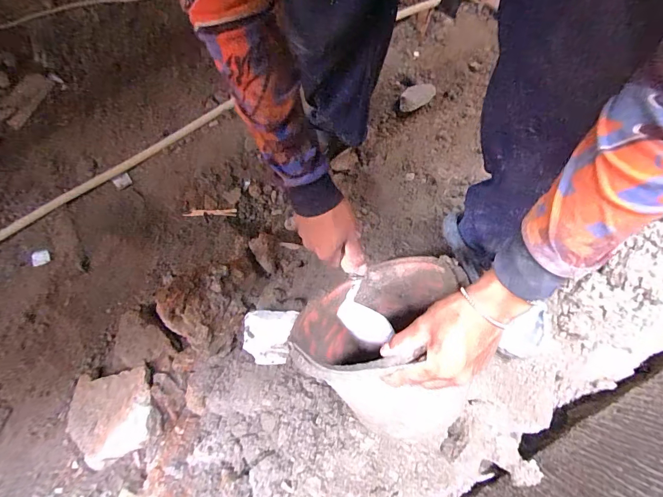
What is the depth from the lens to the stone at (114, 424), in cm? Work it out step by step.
Edge pixels: (102, 377), (102, 469)
True size across the line of sight ≈ 21.6 cm
Size in the image = 469 - 377 = 92 px
Focal length ≈ 370 px
Distance = focal length * true size / size in the image = 370 * 21.6 / 92 = 86.9 cm
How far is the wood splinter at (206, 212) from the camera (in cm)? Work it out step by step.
Edge pixels: (183, 213), (237, 212)
True size across the line of sight ≈ 15.0 cm
Size in the image = sqrt((237 - 183)^2 + (213 - 212)^2) = 54 px
Distance = focal length * true size / size in the image = 370 * 15.0 / 54 = 102.8 cm
